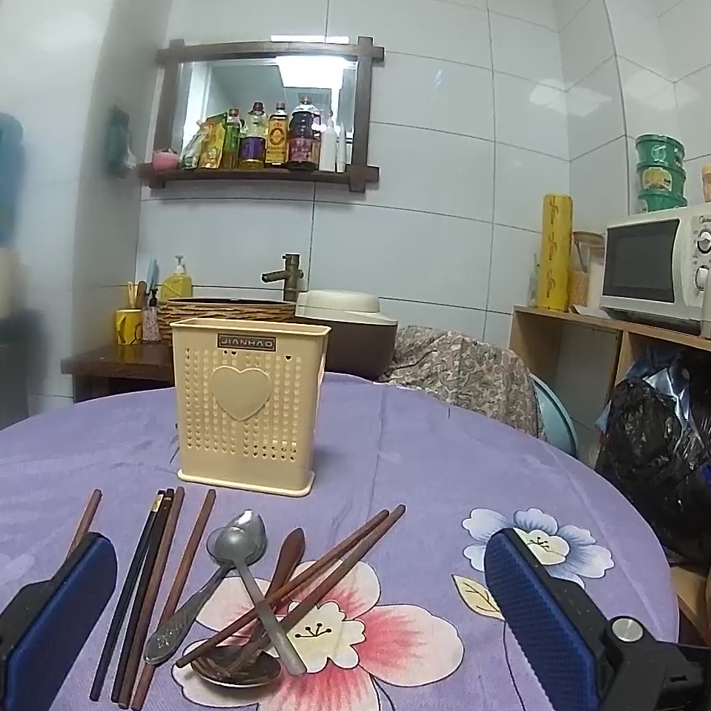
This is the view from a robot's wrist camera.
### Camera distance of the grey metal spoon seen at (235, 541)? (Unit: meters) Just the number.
0.317

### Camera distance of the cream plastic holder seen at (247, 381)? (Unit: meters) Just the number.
0.401

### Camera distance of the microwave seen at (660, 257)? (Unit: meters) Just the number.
0.726

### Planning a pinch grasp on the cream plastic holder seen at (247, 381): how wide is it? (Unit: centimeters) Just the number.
13.1

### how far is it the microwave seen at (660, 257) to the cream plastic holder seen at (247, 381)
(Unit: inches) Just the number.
37.0

